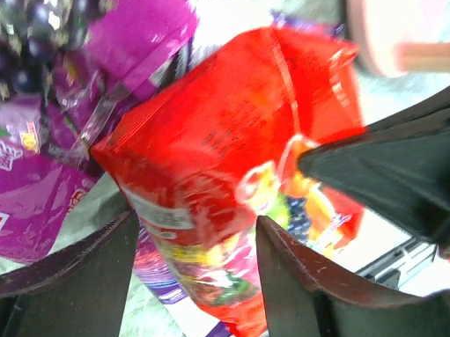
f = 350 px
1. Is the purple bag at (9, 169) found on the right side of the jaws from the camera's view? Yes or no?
No.
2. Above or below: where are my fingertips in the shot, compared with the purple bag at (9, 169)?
The fingertips appear below the purple bag at (9, 169) in the shot.
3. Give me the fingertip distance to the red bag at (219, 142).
About 0.035 m.
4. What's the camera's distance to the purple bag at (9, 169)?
Maybe 0.140 m.
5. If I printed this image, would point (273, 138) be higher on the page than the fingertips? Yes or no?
Yes.
